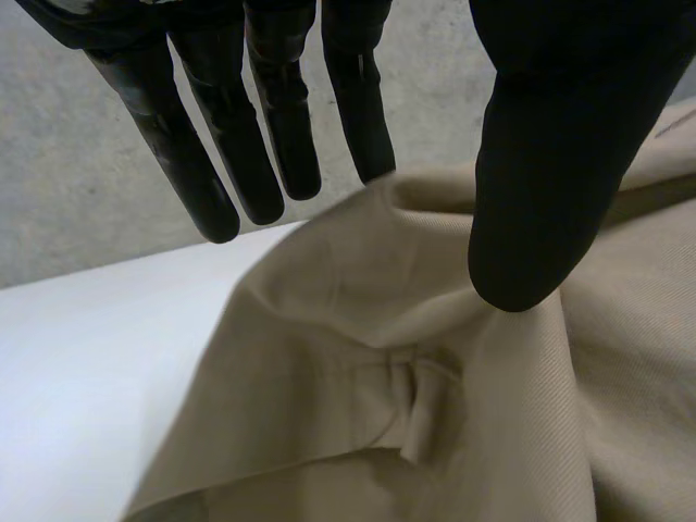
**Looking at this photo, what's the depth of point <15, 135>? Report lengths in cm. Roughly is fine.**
50cm

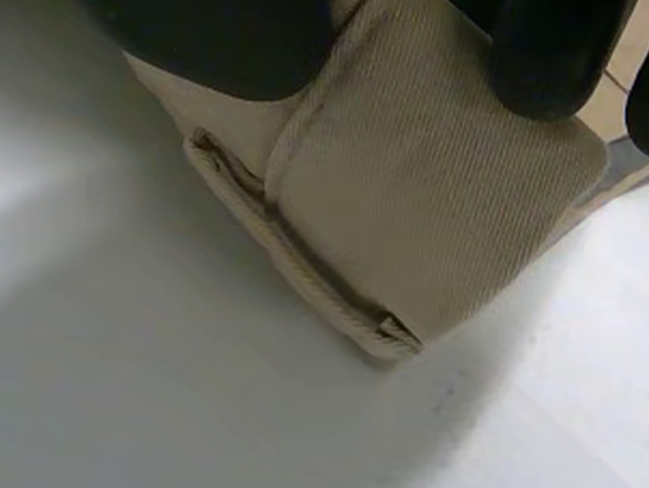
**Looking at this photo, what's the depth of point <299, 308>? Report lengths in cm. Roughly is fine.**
17cm

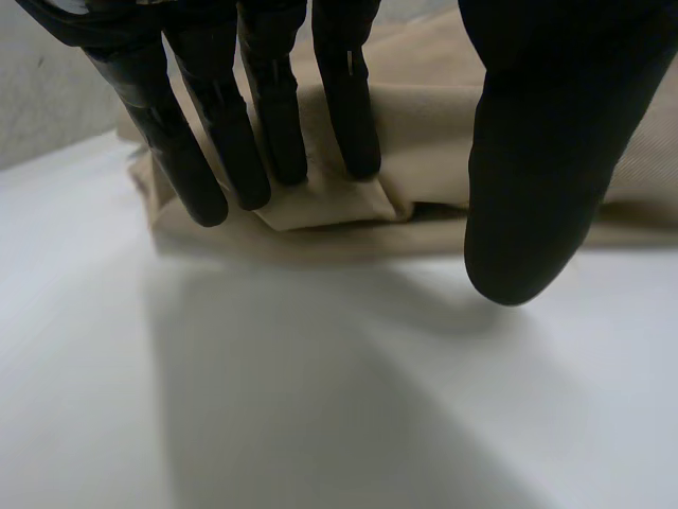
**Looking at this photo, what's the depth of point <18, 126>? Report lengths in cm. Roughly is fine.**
52cm

